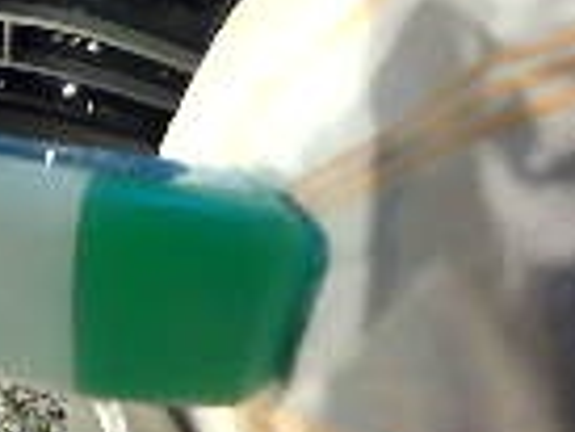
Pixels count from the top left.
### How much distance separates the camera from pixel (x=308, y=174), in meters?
0.105

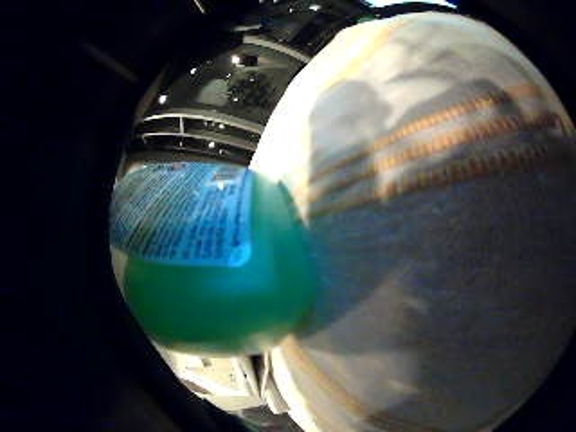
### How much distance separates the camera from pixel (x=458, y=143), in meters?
0.021

